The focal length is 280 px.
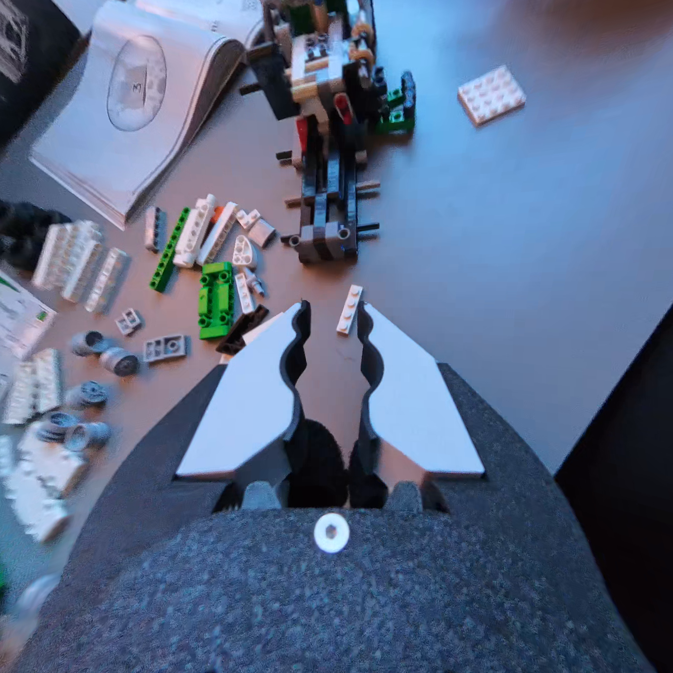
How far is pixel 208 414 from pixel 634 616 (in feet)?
0.666

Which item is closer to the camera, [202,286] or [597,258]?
[597,258]

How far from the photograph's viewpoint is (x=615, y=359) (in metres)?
0.146

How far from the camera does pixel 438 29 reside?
0.704 feet

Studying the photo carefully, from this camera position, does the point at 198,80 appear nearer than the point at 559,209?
No

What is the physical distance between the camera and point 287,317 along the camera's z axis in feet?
0.396

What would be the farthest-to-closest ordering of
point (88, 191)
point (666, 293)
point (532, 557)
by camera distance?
point (88, 191) > point (666, 293) > point (532, 557)

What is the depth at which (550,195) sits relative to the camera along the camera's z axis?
0.561 ft

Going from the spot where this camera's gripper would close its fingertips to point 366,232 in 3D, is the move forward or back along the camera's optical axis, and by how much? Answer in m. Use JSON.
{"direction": "forward", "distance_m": 0.041}

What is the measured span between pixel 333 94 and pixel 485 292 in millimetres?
152

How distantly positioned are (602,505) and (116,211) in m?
0.390

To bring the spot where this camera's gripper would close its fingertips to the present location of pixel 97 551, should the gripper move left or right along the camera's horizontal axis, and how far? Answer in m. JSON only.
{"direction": "left", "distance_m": 0.043}

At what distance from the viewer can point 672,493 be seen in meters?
0.126

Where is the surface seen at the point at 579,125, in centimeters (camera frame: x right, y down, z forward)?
(15.1, -13.1, 17.5)

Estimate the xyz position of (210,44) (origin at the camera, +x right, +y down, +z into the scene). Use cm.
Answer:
(-10.3, -24.0, 23.2)

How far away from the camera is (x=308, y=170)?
18.9 centimetres

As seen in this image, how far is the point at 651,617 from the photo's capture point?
0.123 metres

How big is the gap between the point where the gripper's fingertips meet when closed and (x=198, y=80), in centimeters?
24.4

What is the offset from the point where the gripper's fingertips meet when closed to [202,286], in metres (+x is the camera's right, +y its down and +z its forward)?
(-0.102, -0.024, 0.063)

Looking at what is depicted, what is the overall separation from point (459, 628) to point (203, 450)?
58mm

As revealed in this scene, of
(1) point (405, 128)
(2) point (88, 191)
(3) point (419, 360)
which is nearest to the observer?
(3) point (419, 360)

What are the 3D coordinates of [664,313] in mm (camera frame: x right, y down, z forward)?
(170, -12, 146)

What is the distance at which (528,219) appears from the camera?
0.171 meters

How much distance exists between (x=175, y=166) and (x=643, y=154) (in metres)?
0.334

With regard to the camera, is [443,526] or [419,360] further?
[419,360]

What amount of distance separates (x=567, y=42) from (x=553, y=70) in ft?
0.075

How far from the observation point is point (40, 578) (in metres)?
0.177
